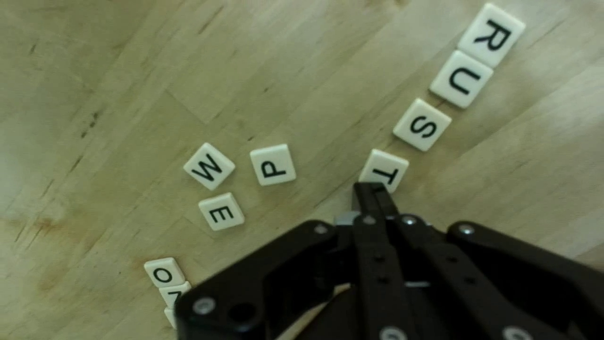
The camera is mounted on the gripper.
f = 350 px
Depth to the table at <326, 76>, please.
about 0.15 meters
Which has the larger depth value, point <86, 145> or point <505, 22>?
point <86, 145>
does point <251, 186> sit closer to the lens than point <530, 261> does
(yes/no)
no
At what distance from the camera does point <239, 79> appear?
about 0.15 meters
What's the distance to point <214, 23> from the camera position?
about 0.14 meters
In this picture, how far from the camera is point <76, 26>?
about 0.15 meters
